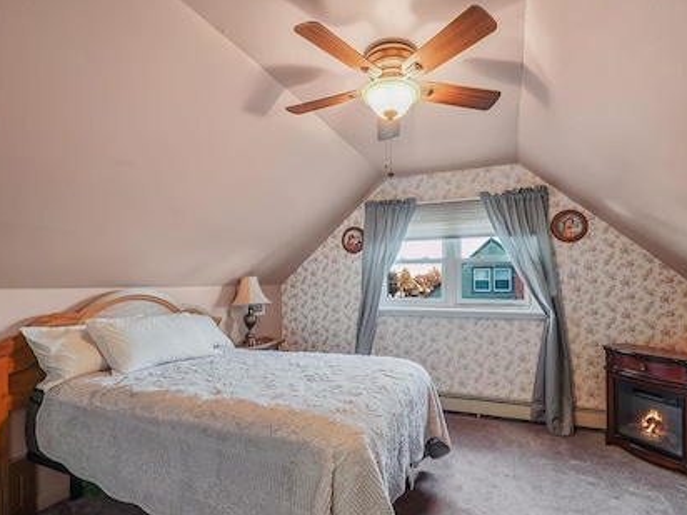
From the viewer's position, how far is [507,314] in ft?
11.6

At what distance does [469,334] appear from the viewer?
12.1ft

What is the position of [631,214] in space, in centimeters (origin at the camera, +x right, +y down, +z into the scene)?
(195, -28, 267)

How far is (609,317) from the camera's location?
322 cm

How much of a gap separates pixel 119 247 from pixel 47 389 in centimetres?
90

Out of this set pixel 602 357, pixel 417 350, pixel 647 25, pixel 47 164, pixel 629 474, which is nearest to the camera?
pixel 647 25

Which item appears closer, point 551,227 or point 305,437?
point 305,437

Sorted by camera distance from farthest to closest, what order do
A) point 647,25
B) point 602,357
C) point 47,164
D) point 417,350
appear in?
point 417,350 → point 602,357 → point 47,164 → point 647,25

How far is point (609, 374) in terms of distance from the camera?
9.58 feet

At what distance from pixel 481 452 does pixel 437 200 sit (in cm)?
223

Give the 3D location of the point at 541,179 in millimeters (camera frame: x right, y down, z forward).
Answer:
(1732, -665, 3495)

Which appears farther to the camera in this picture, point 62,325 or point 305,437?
point 62,325

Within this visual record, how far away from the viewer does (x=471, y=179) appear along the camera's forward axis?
148 inches

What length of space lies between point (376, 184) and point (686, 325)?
2834 millimetres

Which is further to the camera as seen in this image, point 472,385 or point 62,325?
point 472,385

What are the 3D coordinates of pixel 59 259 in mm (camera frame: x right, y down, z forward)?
(-1619, 23, 2349)

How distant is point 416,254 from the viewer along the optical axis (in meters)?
4.10

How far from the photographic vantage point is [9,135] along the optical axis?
5.50ft

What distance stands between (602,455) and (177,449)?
2.83m

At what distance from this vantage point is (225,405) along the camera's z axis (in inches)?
66.6

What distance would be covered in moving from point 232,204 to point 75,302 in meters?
1.18

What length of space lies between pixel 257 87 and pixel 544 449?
309 centimetres

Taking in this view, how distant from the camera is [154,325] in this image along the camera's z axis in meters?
2.60
